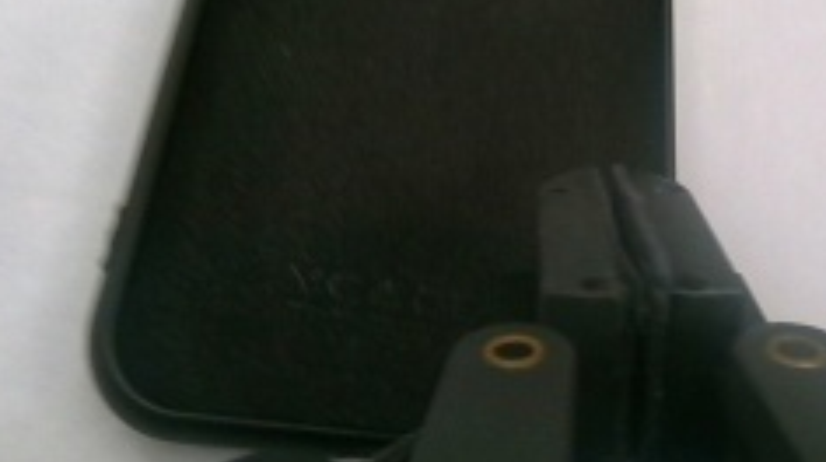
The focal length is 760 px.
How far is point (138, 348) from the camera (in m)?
0.096
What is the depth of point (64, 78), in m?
0.106
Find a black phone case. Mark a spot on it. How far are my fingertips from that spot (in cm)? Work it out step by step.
Where the fingertips would meet: at (597, 267), depth ~ 11.2 cm
Black phone case: at (421, 61), depth ~ 12.5 cm
Forward = object depth - fingertip depth = 12.5 - 11.2 = 1.3 cm
Right of the fingertips ~ -2.8 cm
Down from the fingertips ~ -3.3 cm
Straight-line distance = sqrt(forward**2 + right**2 + down**2) = sqrt(1.3**2 + (-2.8)**2 + (-3.3)**2) = 4.5 cm
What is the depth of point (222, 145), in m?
0.108
